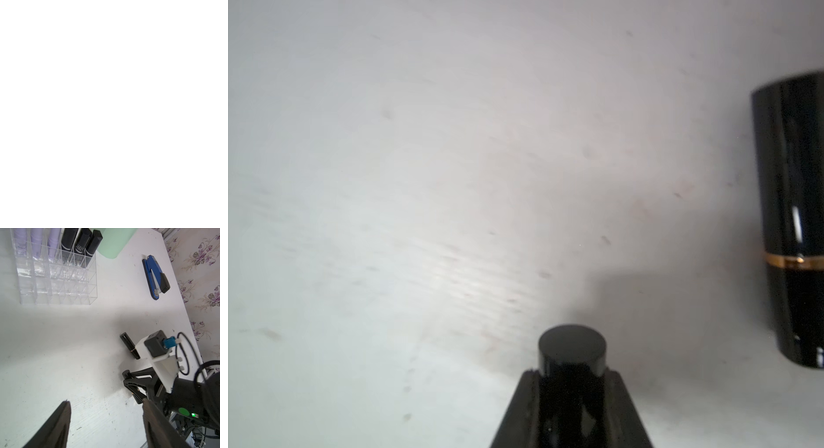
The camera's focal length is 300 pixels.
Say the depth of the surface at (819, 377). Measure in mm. ~94 mm.
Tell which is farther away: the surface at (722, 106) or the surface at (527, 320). The surface at (527, 320).
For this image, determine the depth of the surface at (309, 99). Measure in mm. ~131 mm.
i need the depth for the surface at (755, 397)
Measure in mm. ~100 mm.
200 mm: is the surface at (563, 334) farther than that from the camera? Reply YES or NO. NO.
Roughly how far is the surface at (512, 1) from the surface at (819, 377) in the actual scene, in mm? ~167 mm.
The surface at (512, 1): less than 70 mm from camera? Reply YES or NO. NO.
